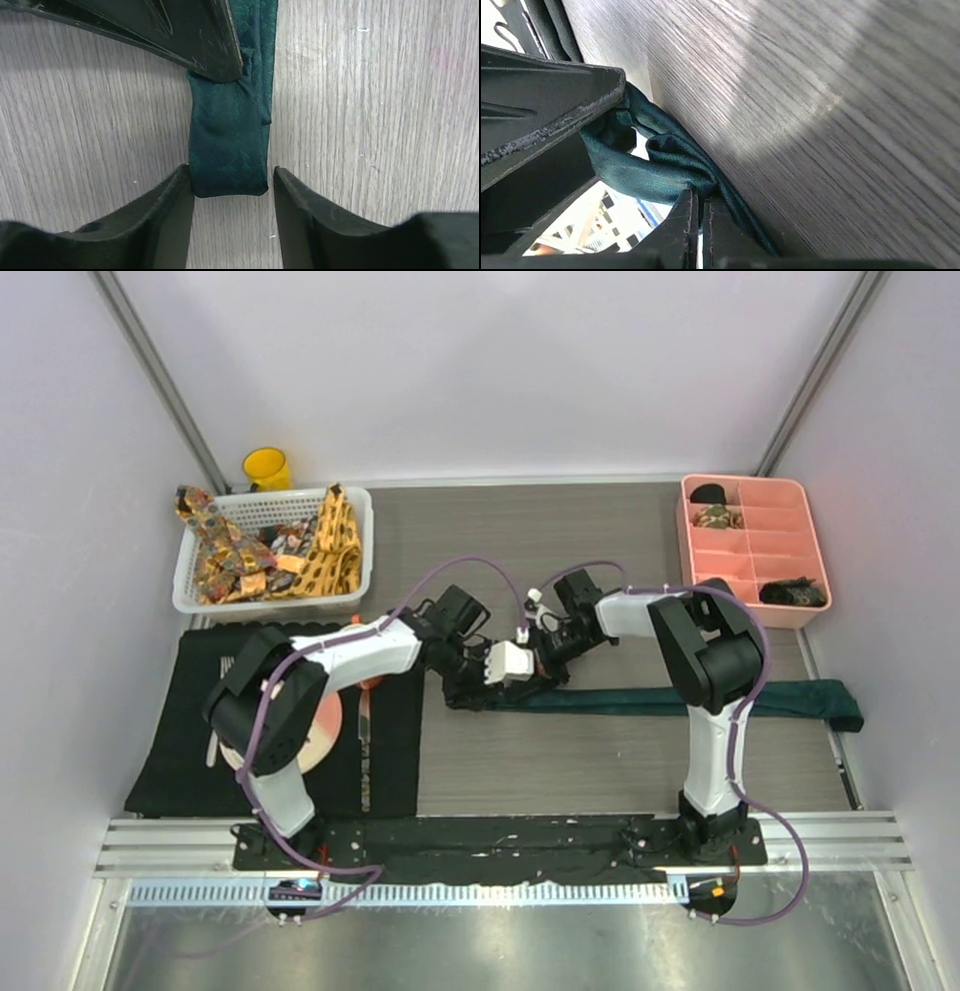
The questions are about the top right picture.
**Question:** So if I just push forward from here, do I pass within 5 cm of the teal fabric at 644,169?
**Answer:** yes

**Question:** Robot self-check: advance 2 cm in gripper direction; still short of the teal fabric at 644,169?
**Answer:** no

